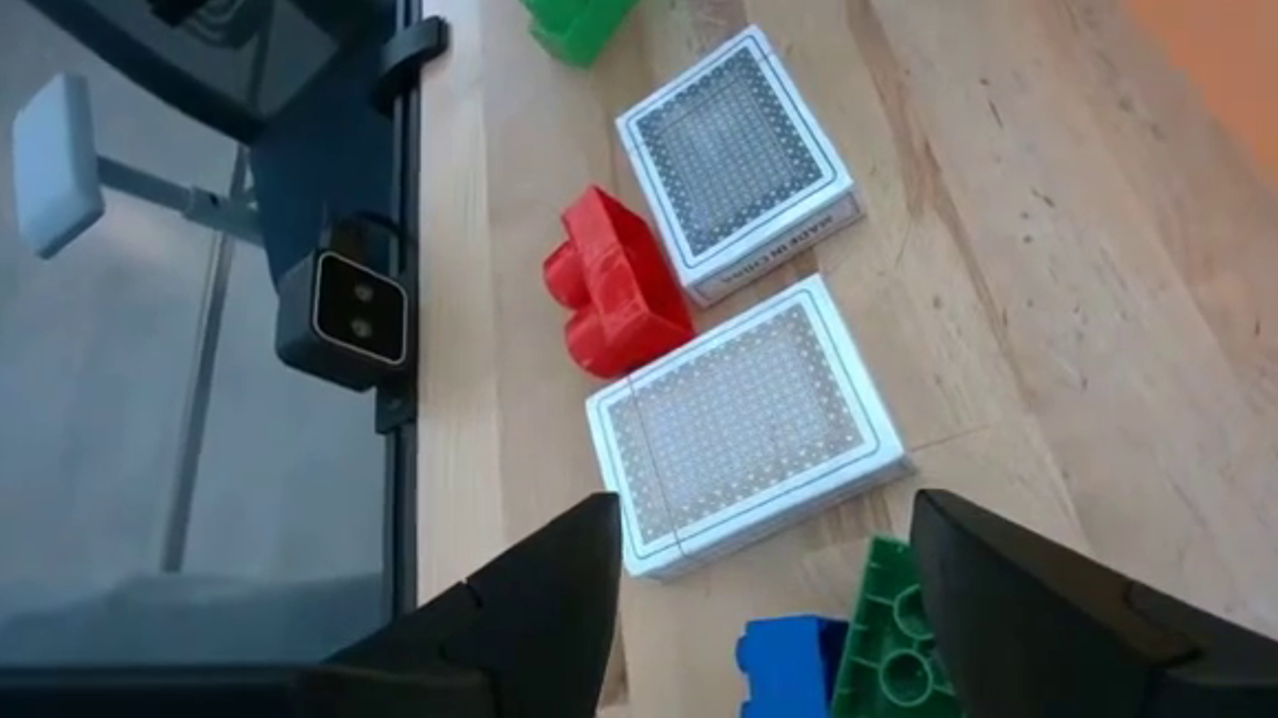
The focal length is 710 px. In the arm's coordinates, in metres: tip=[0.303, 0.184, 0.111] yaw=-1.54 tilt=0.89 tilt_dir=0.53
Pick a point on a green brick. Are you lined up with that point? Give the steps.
Green brick: pixel (895, 659)
Going straight down, the gripper lands at: (928, 591)
Gap right in the picture ~ -0.005 m
Gap up in the picture ~ -0.018 m
Picture right, in the arm's axes = (cos(yaw), sin(yaw)) = (cos(-1.54), sin(-1.54)) = (0.031, -1.000)
Picture up, in the arm's axes = (-sin(yaw), cos(yaw)) = (1.000, 0.031)
Move = gap right * picture right + gap up * picture up = -0.005 * (0.031, -1.000) + (-0.018) * (1.000, 0.031) = (-0.018, 0.004) m
Goal = tip + move = (0.303, 0.184) + (-0.018, 0.004) = (0.285, 0.188) m
Length of the move = sqrt((-0.018)**2 + 0.004**2) = 0.018 m
Lined up (within 0.02 m)? 0.018 < 0.02, so yes
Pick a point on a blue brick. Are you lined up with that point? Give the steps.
Blue brick: pixel (792, 694)
Going straight down, the gripper lands at: (928, 591)
Gap right in the picture ~ -0.028 m
Gap up in the picture ~ -0.026 m
Picture right, in the arm's axes = (cos(yaw), sin(yaw)) = (cos(-1.54), sin(-1.54)) = (0.031, -1.000)
Picture up, in the arm's axes = (-sin(yaw), cos(yaw)) = (1.000, 0.031)
Move = gap right * picture right + gap up * picture up = -0.028 * (0.031, -1.000) + (-0.026) * (1.000, 0.031) = (-0.027, 0.027) m
Goal = tip + move = (0.303, 0.184) + (-0.027, 0.027) = (0.276, 0.211) m
Length of the move = sqrt((-0.027)**2 + 0.027**2) = 0.038 m
Lined up (within 0.02 m)? 0.038 >= 0.02, so no
